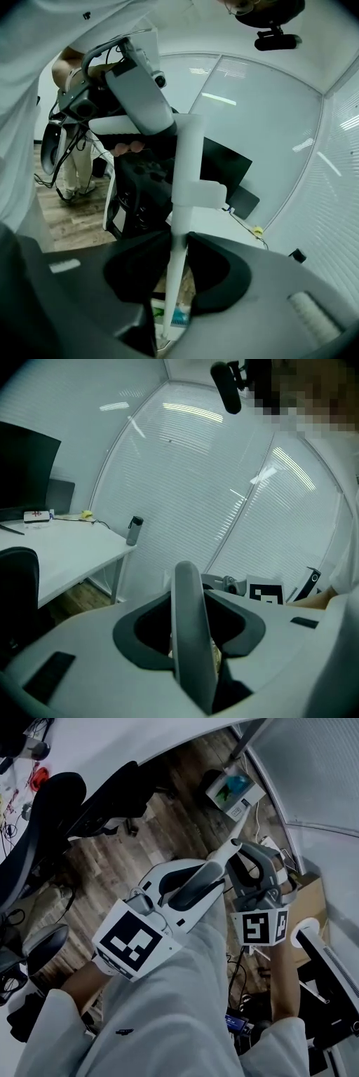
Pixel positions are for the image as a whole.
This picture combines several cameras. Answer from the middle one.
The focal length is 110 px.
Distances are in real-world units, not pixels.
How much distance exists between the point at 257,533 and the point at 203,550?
0.45 metres

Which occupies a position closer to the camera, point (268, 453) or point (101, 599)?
point (268, 453)

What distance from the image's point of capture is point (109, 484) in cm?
77.6

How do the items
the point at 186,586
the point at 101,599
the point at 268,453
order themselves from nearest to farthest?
the point at 186,586 → the point at 268,453 → the point at 101,599

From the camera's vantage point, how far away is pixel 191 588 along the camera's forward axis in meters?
0.10

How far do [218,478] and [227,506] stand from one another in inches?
8.18

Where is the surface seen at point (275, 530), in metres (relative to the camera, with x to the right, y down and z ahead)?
(0.752, -0.067, 0.647)

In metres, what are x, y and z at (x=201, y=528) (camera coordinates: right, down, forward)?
(0.152, -0.073, 0.742)

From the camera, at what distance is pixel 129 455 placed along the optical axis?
0.70 m

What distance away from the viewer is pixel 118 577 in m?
0.78

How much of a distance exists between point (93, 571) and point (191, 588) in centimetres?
51.7

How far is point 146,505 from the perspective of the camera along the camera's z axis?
2.516 feet

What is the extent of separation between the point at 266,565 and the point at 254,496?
22.89 inches

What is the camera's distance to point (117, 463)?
729mm

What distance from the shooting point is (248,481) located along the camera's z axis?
0.62m

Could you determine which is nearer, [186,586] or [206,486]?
[186,586]

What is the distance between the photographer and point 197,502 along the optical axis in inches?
27.86
